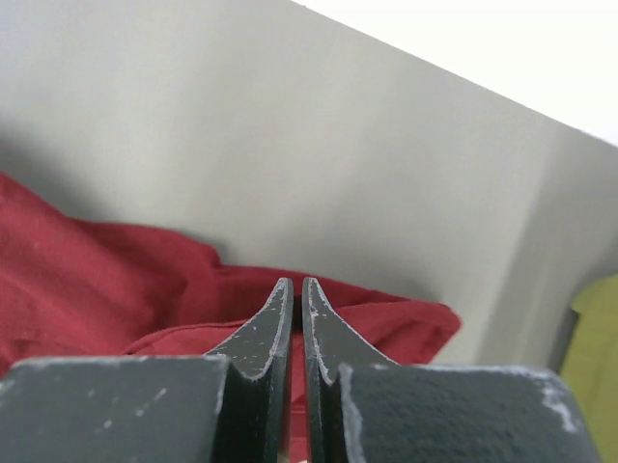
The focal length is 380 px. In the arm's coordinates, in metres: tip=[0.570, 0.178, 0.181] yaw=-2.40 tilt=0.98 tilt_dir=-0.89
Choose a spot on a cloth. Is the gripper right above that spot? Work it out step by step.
Cloth: at (89, 288)
Spot straight below the gripper: (286, 280)
Error right in the image ≈ -0.141 m
Error up in the image ≈ -0.006 m
Image right, in the arm's axes = (cos(yaw), sin(yaw)) = (cos(-2.40), sin(-2.40)) = (-0.737, -0.675)
Image up, in the arm's axes = (-sin(yaw), cos(yaw)) = (0.675, -0.737)
Move = error right · image right + error up · image up = -0.141 · (-0.737, -0.675) + (-0.006) · (0.675, -0.737) = (0.100, 0.100) m
Target = tip + move = (0.570, 0.178) + (0.100, 0.100) = (0.670, 0.278) m
Length of the move = √(0.100² + 0.100²) = 0.141 m
Lined up (within 0.02 m)? 0.141 ≥ 0.02, so no
